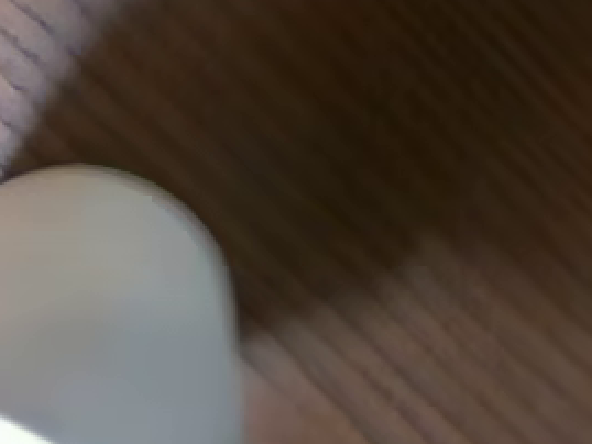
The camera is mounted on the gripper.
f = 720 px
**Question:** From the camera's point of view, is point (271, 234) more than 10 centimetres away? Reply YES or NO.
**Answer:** YES

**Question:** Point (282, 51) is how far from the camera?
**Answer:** 12.6 centimetres

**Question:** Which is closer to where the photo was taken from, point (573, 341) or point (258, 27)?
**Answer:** point (258, 27)

